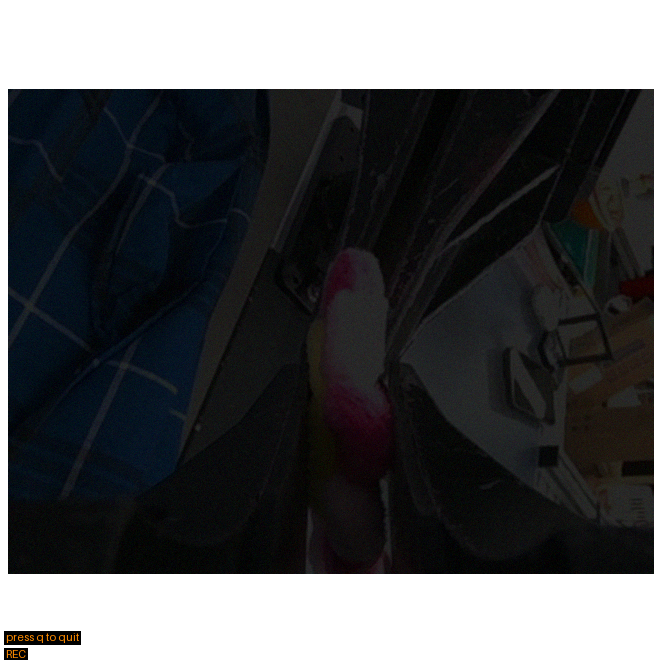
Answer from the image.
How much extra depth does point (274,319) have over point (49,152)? about 15.8 cm
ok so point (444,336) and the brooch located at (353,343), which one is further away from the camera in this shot point (444,336)
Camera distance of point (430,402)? about 11.9 cm
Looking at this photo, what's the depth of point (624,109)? about 17.1 cm
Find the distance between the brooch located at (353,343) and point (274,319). about 39.5 cm
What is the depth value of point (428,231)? about 14.8 cm
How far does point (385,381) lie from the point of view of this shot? about 13.1 cm
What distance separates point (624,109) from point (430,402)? about 10.2 cm
